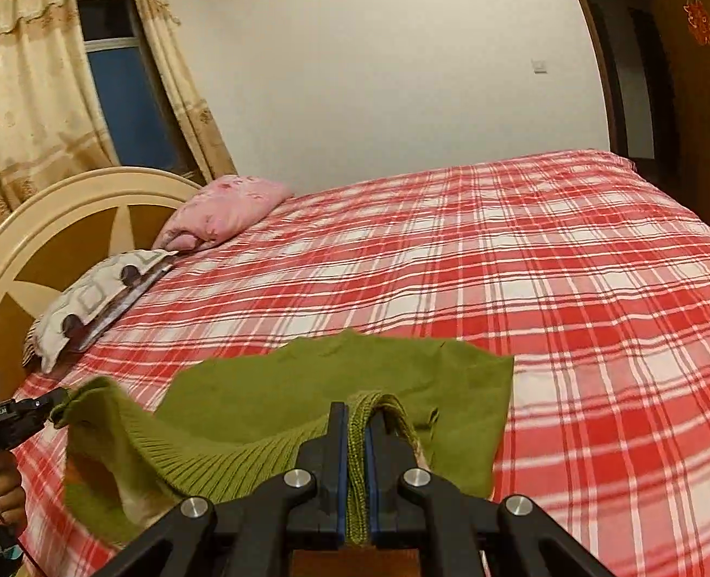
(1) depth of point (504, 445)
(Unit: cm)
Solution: 23.9
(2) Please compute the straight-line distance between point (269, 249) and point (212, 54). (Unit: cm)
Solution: 167.0
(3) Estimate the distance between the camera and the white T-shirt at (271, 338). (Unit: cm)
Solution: not found
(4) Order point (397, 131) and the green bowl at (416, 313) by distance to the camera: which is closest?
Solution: can't see any green bowl
